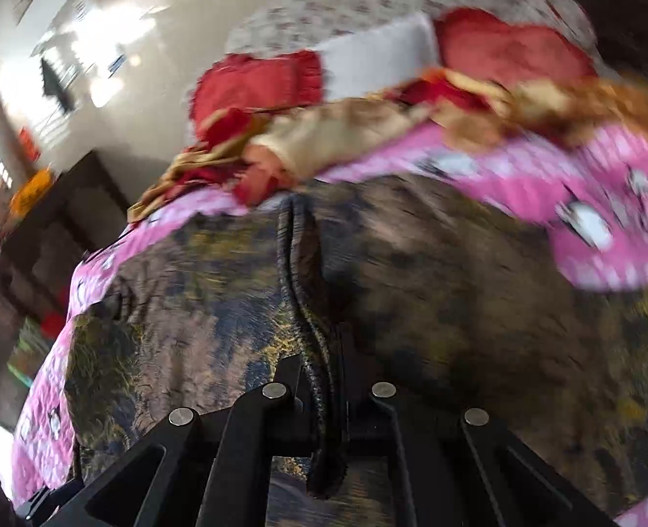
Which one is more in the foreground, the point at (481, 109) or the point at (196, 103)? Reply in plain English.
Comparing how far the point at (481, 109) and the point at (196, 103) are from the camera, the nearer is the point at (481, 109).
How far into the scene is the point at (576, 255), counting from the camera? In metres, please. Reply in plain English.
In camera coordinates, the point at (576, 255) has a depth of 0.140 meters.
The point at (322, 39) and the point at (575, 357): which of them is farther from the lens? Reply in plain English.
Between the point at (575, 357) and the point at (322, 39), the one that lies farther from the camera is the point at (322, 39).
